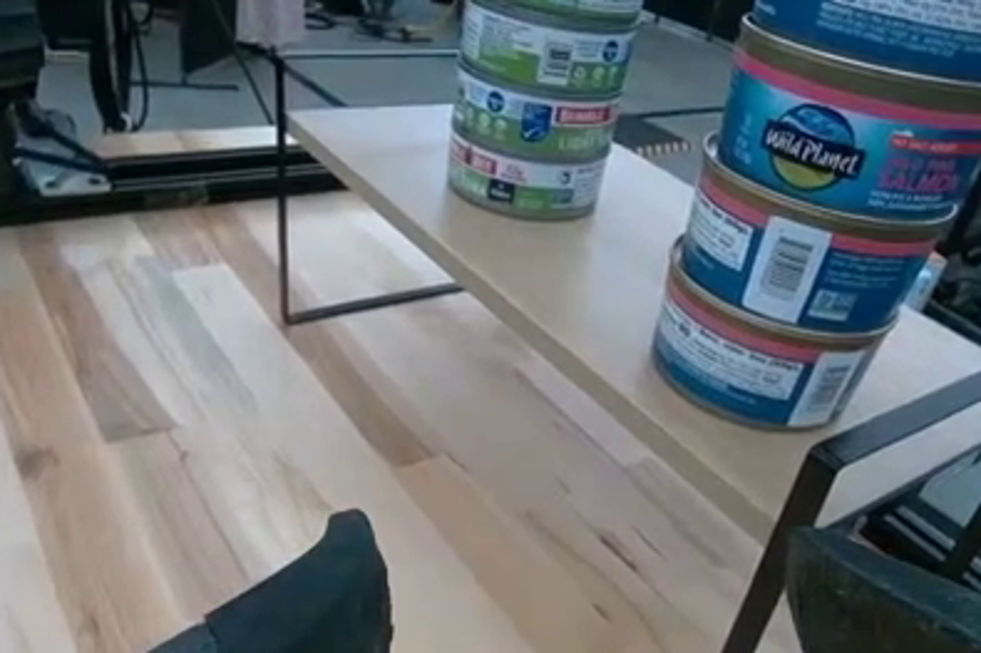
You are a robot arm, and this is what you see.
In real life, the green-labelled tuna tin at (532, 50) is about 0.079 m long.
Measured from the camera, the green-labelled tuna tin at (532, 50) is 0.365 m away.
